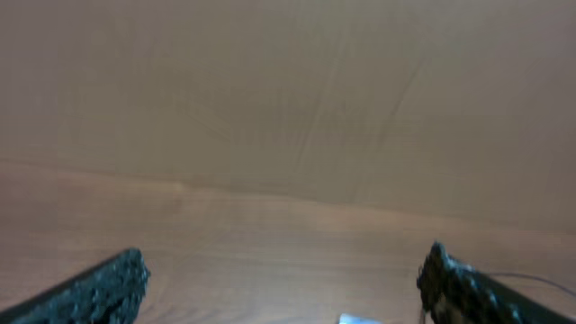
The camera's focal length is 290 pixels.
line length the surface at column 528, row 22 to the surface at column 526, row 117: 0.186 m.
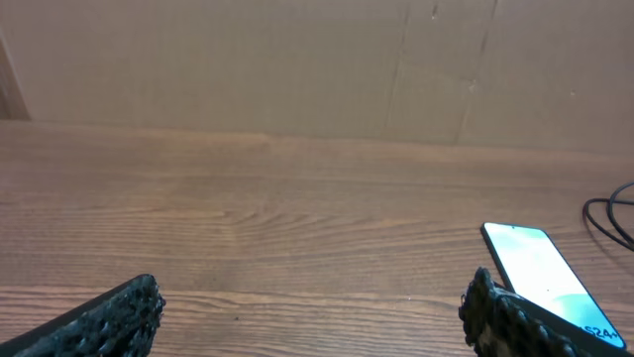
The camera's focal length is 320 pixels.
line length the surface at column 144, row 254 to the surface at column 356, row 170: 0.316 m.
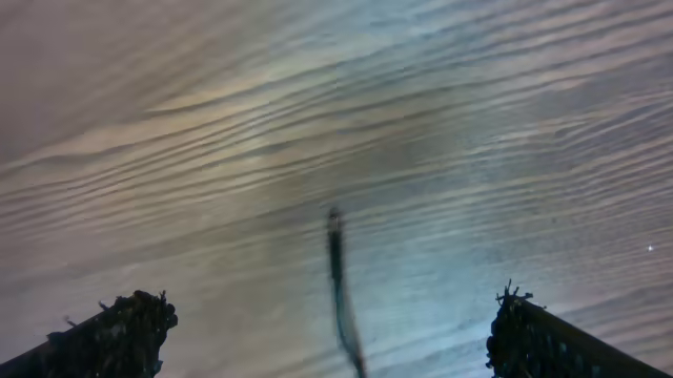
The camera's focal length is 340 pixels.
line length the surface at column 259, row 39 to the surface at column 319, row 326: 0.164 m.
